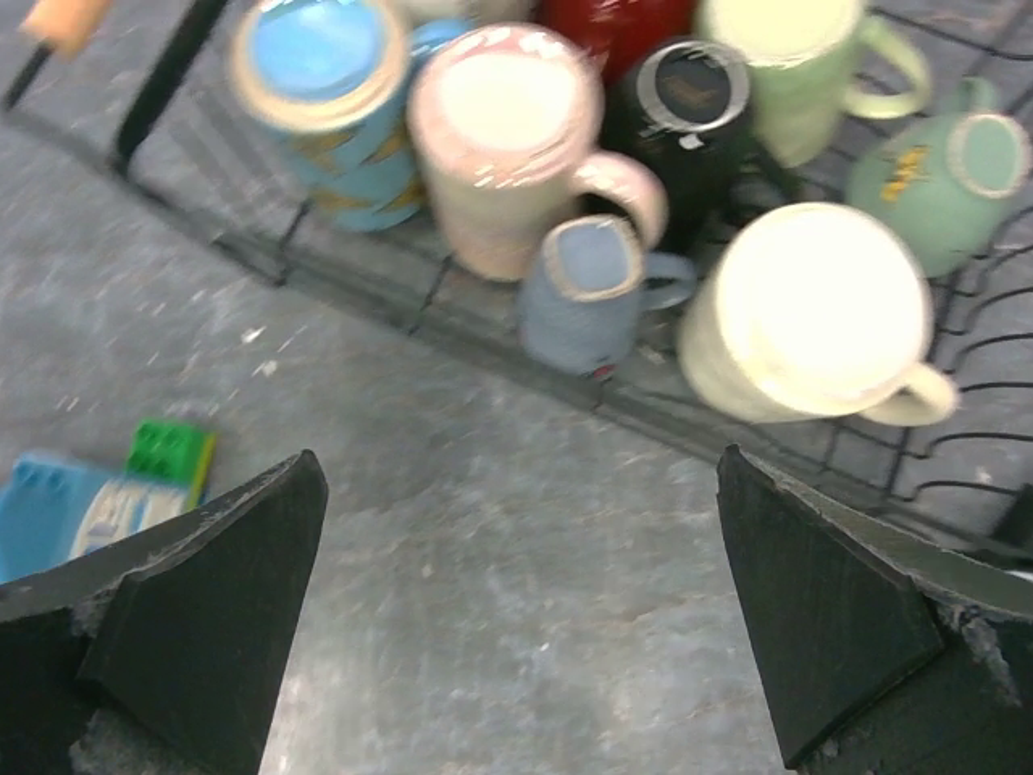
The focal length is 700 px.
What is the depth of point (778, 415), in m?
0.338
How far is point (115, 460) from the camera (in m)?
0.422
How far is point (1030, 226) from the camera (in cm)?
44.4
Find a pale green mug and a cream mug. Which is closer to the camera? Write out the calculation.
Pale green mug: at (935, 181), depth ≈ 36.1 cm
Cream mug: at (807, 323), depth ≈ 31.5 cm
Comparison: 31.5 < 36.1
Closer: cream mug
